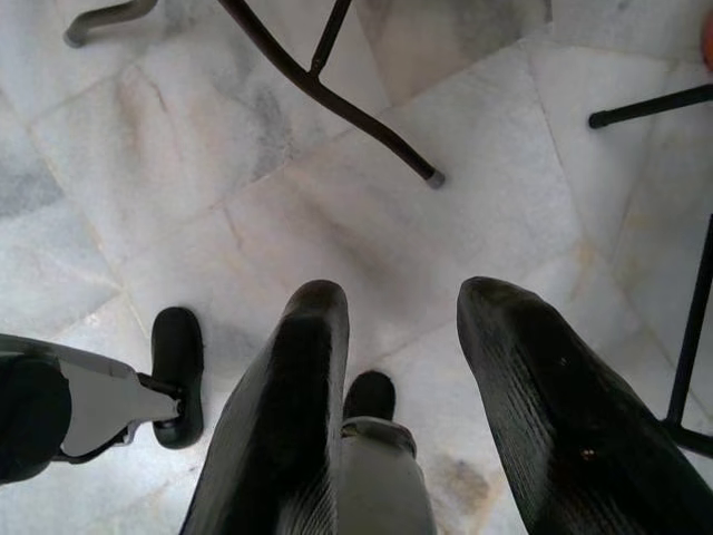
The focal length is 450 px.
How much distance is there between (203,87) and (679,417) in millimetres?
771

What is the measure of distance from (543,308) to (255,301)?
2.016ft

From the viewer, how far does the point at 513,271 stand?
0.661 metres

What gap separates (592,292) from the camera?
656mm

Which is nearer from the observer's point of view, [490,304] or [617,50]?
[490,304]

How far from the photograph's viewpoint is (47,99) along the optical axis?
2.326 ft

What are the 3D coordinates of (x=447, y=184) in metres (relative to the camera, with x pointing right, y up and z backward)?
(0.136, 0.119, -0.678)

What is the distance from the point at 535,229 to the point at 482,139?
15.6cm

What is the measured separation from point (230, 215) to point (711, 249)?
24.26 inches

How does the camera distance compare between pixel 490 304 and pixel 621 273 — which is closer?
pixel 490 304

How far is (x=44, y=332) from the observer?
0.662m

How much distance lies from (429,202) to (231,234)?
0.300m

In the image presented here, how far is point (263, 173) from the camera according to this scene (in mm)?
685

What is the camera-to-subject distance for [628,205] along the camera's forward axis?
2.199ft

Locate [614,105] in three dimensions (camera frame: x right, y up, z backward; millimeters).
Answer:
(397, 244, -690)

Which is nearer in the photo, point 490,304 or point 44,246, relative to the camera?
point 490,304

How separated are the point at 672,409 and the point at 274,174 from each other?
0.590 m

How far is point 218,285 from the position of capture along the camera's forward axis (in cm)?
66.5

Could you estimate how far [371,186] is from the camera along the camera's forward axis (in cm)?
67.9

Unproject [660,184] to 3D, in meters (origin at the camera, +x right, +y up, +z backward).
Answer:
(0.456, 0.120, -0.673)

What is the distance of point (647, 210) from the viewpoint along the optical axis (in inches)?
26.33
